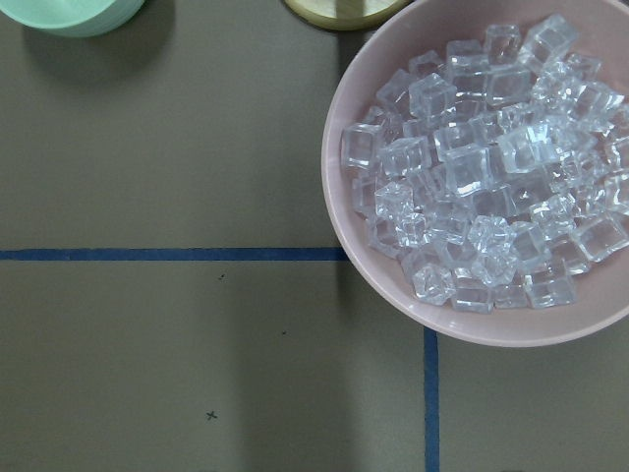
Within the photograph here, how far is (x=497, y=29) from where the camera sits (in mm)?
279

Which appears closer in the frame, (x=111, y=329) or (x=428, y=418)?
(x=428, y=418)

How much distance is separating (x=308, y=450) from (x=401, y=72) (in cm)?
27.9

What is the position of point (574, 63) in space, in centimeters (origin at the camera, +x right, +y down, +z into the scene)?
(15.6, -10.3, 27.3)

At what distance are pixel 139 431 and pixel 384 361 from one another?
0.202 m

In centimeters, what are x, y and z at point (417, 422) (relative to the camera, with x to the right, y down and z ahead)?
(7.5, 13.8, 33.4)

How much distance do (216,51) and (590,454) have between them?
41.1 cm

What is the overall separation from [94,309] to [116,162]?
0.395 ft

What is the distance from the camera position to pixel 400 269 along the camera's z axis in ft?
0.931

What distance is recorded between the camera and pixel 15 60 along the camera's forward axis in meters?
0.388

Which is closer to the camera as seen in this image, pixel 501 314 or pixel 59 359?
pixel 501 314

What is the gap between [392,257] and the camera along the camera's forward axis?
287mm

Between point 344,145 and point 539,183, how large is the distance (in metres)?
0.119

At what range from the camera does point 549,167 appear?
0.270 meters

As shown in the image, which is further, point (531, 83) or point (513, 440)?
point (513, 440)

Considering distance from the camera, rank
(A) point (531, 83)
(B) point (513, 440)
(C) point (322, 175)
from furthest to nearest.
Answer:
(B) point (513, 440) > (A) point (531, 83) > (C) point (322, 175)

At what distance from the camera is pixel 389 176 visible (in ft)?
0.956

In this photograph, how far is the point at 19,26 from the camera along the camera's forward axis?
0.389 meters

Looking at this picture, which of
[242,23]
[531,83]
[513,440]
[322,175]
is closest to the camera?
[322,175]

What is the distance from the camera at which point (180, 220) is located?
363mm

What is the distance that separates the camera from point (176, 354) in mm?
358

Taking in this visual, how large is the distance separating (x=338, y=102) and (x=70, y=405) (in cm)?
31.9

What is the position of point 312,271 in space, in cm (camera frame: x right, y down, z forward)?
(-0.3, 2.9, 34.9)
